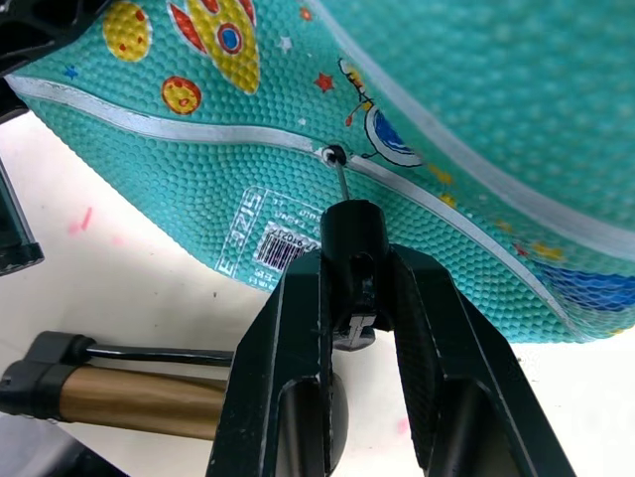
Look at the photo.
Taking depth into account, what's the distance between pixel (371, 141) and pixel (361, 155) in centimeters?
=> 0.5 cm
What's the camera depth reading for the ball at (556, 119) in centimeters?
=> 5.2 cm
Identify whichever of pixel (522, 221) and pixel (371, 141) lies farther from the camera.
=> pixel (371, 141)
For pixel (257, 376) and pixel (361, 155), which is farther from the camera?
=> pixel (361, 155)
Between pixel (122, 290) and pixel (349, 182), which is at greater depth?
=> pixel (122, 290)
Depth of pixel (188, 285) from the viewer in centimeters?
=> 22.7 cm
